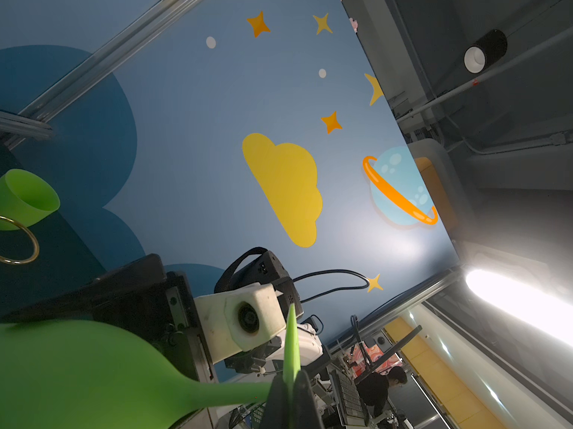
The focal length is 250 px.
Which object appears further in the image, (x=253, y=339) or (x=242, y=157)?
(x=242, y=157)

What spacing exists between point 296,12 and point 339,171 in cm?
40.7

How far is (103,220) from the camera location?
0.758 meters

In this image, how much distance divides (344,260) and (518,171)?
8.217 feet

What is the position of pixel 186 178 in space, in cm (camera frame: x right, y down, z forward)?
(-29.4, -9.3, 75.9)

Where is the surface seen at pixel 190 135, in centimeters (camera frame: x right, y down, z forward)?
(-27.3, -20.6, 74.6)

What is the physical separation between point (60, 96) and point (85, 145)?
11.6 centimetres

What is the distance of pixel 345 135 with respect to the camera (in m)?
0.772

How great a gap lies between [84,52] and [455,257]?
119.3cm

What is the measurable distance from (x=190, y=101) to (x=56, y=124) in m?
0.364

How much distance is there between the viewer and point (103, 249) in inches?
30.14

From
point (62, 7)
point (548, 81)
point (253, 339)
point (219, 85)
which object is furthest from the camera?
point (548, 81)

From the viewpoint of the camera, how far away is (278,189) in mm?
777

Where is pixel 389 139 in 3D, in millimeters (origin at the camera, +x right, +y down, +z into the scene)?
(311, -206, 782)

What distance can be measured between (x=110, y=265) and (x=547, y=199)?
3.364 meters

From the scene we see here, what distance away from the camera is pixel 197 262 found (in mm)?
787

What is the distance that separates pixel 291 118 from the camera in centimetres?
75.6

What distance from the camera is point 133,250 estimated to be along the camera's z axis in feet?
2.532

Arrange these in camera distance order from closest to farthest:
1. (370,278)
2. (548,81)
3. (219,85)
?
(219,85), (370,278), (548,81)

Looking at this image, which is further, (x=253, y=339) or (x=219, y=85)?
(x=219, y=85)

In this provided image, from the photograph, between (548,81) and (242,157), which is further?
(548,81)

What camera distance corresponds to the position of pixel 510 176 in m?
2.438

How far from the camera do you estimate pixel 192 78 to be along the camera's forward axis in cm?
73.0
